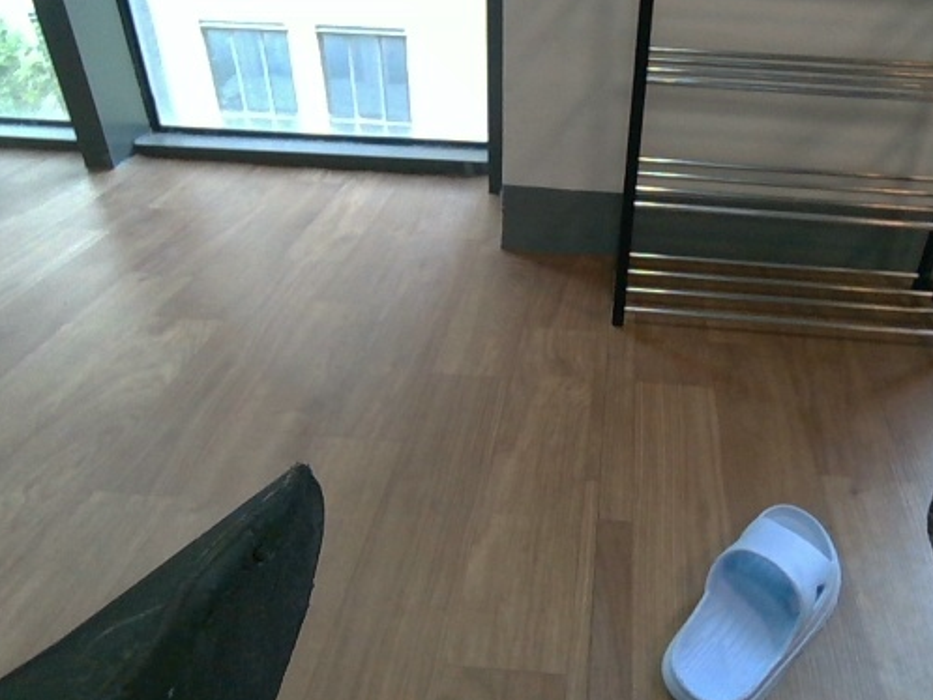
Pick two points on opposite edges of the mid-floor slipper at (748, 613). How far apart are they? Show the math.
Real span ≈ 9.2 cm
Opposite edges: (707, 580), (796, 651)
Span in the image = √((796 − 707)² + (651 − 580)²) = 114 px
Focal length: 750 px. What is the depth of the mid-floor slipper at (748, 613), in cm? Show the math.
Distance from the camera = focal length × real span ÷ span in the image = 750 × 9.2 ÷ 114 = 60.5 cm
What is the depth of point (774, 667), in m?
0.598
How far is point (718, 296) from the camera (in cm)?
112.3
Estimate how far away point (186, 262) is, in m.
1.262
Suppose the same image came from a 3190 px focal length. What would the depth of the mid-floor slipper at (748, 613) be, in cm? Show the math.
Distance from the camera = focal length × real span ÷ span in the image = 3190 × 9.2 ÷ 114 = 257.4 cm
